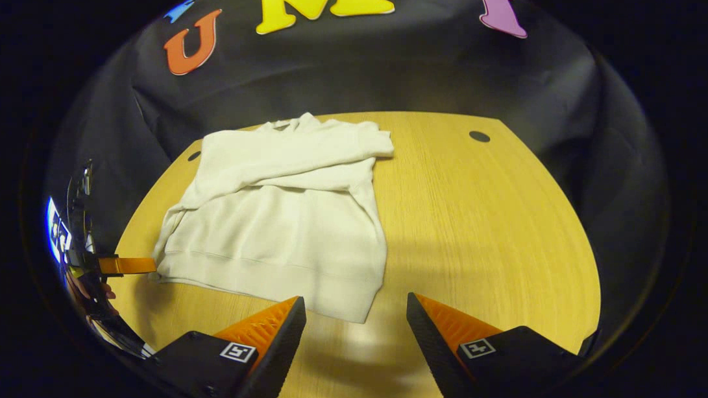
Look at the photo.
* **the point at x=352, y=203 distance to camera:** 307 mm
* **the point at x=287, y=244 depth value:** 263 mm
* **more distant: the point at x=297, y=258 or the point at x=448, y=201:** the point at x=448, y=201
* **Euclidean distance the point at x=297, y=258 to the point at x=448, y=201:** 238 mm
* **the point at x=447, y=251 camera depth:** 237 mm
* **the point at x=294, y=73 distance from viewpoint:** 468 mm
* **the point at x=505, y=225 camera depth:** 248 mm
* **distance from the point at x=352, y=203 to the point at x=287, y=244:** 114 mm
